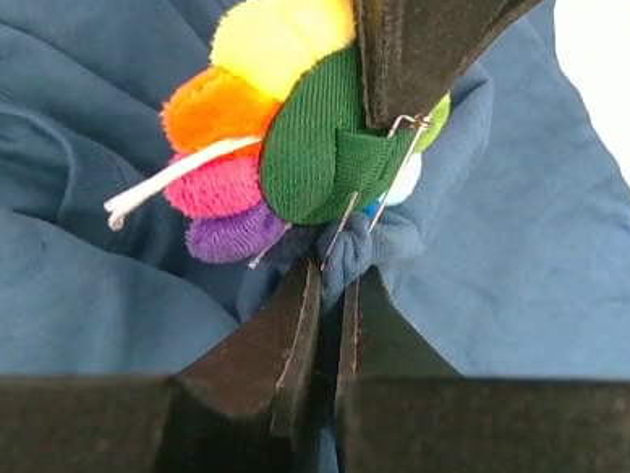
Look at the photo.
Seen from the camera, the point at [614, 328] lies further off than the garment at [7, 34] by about 114 mm.
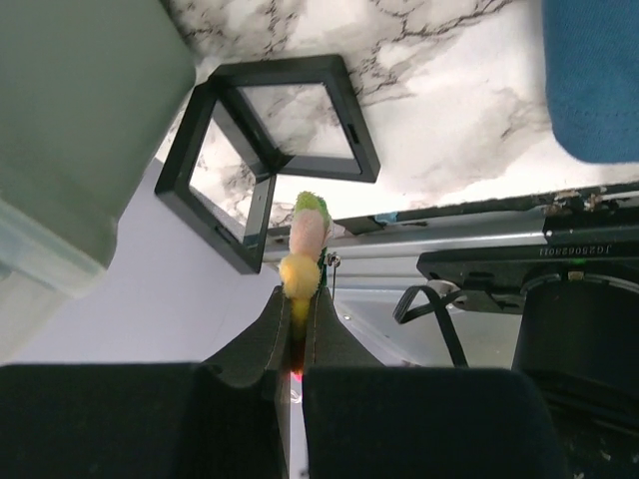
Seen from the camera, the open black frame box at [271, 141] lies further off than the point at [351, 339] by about 130 mm.
